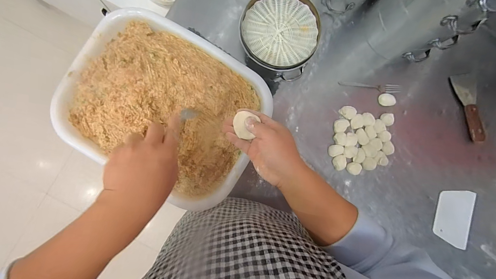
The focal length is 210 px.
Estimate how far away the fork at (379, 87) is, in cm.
55.5
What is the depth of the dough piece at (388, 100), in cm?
56.1
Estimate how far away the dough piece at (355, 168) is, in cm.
54.4
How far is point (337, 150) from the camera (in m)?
0.535
